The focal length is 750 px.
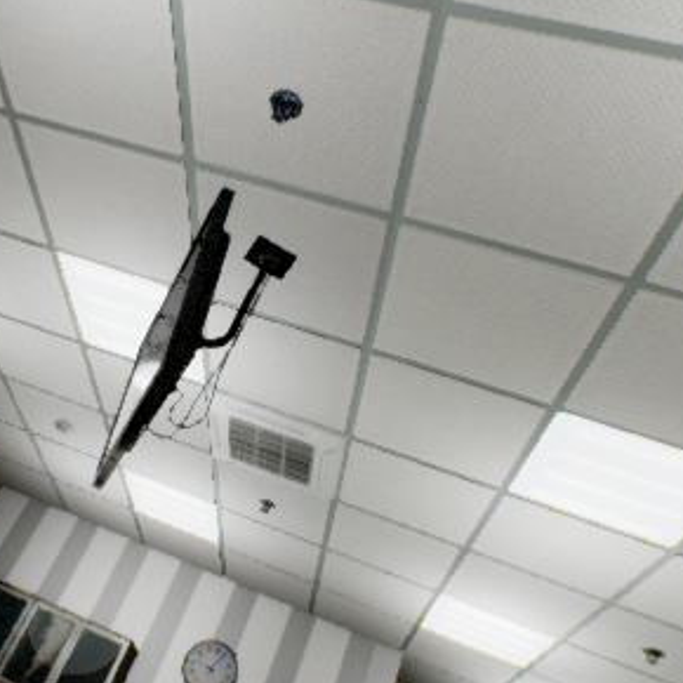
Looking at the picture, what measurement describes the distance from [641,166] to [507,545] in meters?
3.29

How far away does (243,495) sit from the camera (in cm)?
636

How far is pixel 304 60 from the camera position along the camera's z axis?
2.90m

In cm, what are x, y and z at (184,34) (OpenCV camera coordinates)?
(-65, -125, 297)

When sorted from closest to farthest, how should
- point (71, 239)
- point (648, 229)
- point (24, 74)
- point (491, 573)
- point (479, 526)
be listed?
point (648, 229)
point (24, 74)
point (71, 239)
point (479, 526)
point (491, 573)

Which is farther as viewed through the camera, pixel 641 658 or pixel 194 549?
pixel 194 549

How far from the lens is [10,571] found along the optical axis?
26.5ft

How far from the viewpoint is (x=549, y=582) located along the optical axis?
5695 mm

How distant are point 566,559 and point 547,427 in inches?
59.2

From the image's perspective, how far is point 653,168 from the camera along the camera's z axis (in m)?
2.86

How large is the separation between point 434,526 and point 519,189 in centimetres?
317

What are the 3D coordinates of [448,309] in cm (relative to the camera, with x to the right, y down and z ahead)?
(49, -16, 376)

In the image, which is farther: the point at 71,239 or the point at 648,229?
the point at 71,239

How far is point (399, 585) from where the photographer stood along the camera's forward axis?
22.0 ft

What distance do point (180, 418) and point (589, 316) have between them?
3198mm

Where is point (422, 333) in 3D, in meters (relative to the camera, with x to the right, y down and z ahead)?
(0.38, -0.05, 3.96)

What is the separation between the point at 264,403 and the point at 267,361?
51 cm

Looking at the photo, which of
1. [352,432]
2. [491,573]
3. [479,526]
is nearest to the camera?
[352,432]

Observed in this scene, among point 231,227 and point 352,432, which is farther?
point 352,432

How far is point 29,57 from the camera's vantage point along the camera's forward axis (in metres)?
3.27

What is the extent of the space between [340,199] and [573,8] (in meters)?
1.24

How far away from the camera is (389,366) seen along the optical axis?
14.0ft

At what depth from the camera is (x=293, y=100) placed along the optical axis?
10.0ft
